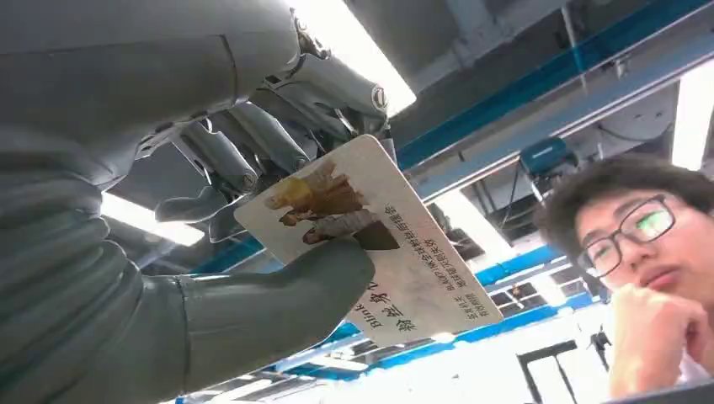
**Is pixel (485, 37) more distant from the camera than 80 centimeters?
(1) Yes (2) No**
(1) Yes

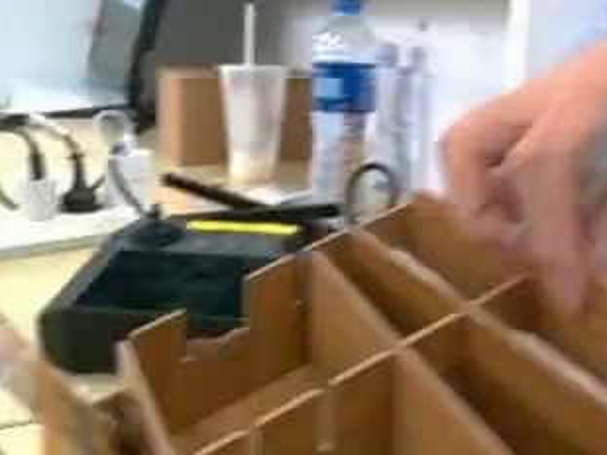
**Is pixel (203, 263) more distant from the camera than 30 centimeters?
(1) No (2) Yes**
(2) Yes

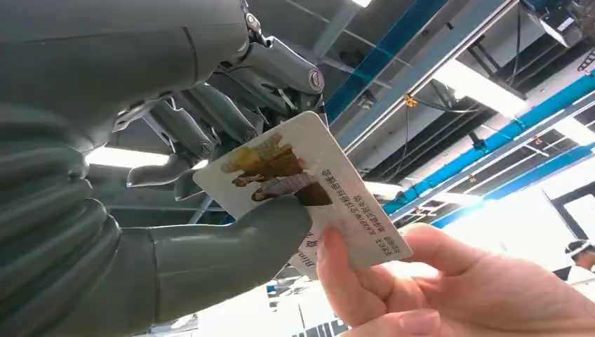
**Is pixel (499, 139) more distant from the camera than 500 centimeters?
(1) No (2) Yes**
(1) No

